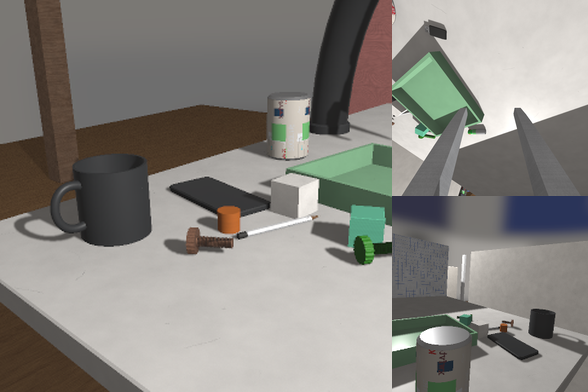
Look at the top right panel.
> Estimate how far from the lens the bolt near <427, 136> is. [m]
Approximately 0.392 m
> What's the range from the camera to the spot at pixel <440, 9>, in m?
Approximately 0.186 m
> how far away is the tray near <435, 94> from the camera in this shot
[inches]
Approximately 11.5 in
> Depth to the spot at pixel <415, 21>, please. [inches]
Approximately 8.1 in
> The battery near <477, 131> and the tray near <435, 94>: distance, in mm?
Approximately 186 mm
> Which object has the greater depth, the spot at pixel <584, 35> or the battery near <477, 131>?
The battery near <477, 131>
